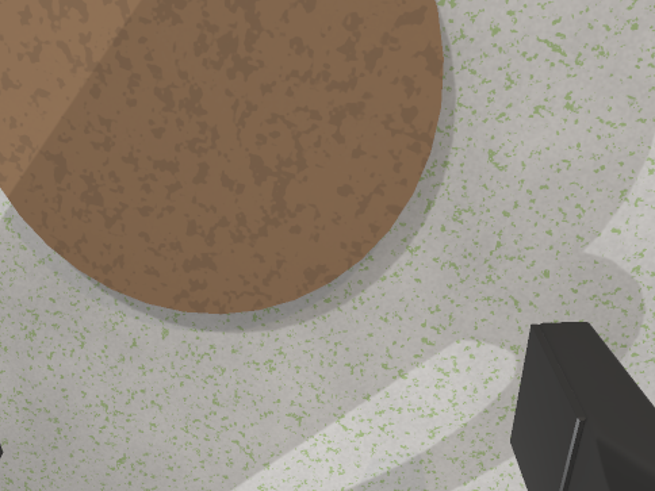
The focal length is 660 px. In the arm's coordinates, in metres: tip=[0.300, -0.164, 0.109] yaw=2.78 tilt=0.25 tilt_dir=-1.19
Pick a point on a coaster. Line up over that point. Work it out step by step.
Coaster: pixel (202, 100)
Going straight down, the gripper lands at: (293, 299)
Offset right in the image ≈ -0.015 m
Offset up in the image ≈ 0.039 m
Image right, in the arm's axes = (cos(yaw), sin(yaw)) = (cos(2.78), sin(2.78)) = (-0.935, 0.354)
Image up, in the arm's axes = (-sin(yaw), cos(yaw)) = (-0.354, -0.935)
Move = offset right * image right + offset up * image up = -0.015 * (-0.935, 0.354) + 0.039 * (-0.354, -0.935) = (0.000, -0.042) m
New position = tip + move = (0.300, -0.164) + (0.000, -0.042) = (0.300, -0.206) m
Distance to move = sqrt(0.000^2 + (-0.042)^2) = 0.042 m
Lined up already (within 0.02 m)? 0.042 >= 0.02, so no
